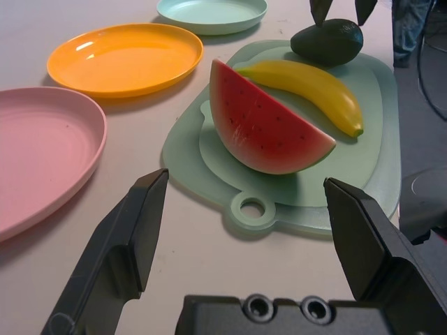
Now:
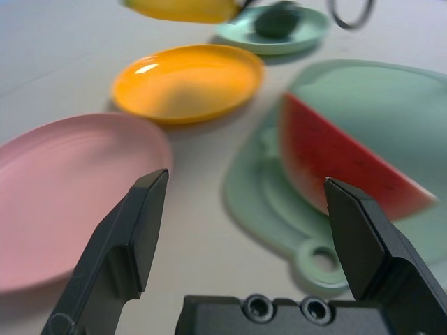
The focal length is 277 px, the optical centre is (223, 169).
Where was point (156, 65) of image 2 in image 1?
[96, 42]
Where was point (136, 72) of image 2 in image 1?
[76, 49]
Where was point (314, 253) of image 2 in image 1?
[244, 204]
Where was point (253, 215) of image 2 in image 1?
[191, 176]
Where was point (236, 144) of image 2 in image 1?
[176, 115]
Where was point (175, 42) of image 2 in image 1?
[117, 20]
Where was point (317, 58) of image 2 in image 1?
[254, 39]
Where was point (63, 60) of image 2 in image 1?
out of view
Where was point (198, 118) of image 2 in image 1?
[139, 92]
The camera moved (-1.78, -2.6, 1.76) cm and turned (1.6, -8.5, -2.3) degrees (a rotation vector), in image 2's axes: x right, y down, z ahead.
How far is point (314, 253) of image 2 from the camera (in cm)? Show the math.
Same point in image 1: (244, 204)
Lens distortion: small
Corrected for the turn = (244, 204) rotated by (-1.6, 8.5, 2.3) degrees = (285, 214)
Disparity in y = 214 - 253 = -39 px
Pixels from centre = 214 - 169 = 45 px
Depth = (focal length × move down - pixels from centre × move ahead) / disparity = (277 × (-2.6) - 45 × 1.76) / (-39) = (-720.2 - 79.2) / (-39) = -799.4 / (-39) = 20.5 cm
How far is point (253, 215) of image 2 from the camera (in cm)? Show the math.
Same point in image 1: (191, 176)
Lens distortion: small
Corrected for the turn = (191, 176) rotated by (-1.6, 8.5, 2.3) degrees = (232, 183)
Disparity in y = 183 - 215 = -32 px
Pixels from centre = 183 - 169 = 14 px
Depth = (focal length × move down - pixels from centre × move ahead) / disparity = (277 × (-2.6) - 14 × 1.76) / (-32) = (-720.2 - 24.64) / (-32) = -744.84 / (-32) = 23.3 cm
